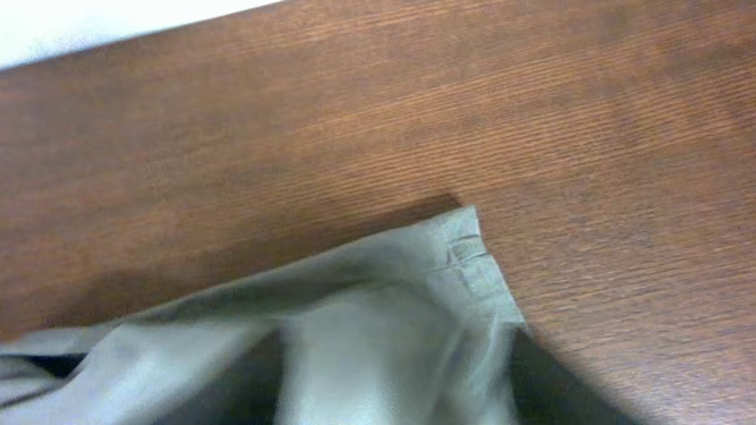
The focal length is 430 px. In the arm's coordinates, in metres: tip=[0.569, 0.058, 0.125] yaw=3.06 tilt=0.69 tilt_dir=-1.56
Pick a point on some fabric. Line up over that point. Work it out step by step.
Fabric: pixel (360, 337)
Where the gripper would land: (415, 317)
Gap right in the image ≈ -0.027 m
Gap up in the image ≈ -0.008 m
Image right, in the arm's axes = (cos(yaw), sin(yaw)) = (cos(3.06), sin(3.06)) = (-0.997, 0.082)
Image up, in the arm's axes = (-sin(yaw), cos(yaw)) = (-0.082, -0.997)
Move = gap right × image right + gap up × image up = -0.027 × (-0.997, 0.082) + (-0.008) × (-0.082, -0.997) = (0.028, 0.006) m
Goal = tip + move = (0.569, 0.058) + (0.028, 0.006) = (0.597, 0.064) m
Distance to move = √(0.028² + 0.006²) = 0.029 m
Lined up already (within 0.02 m)? 0.029 ≥ 0.02, so no
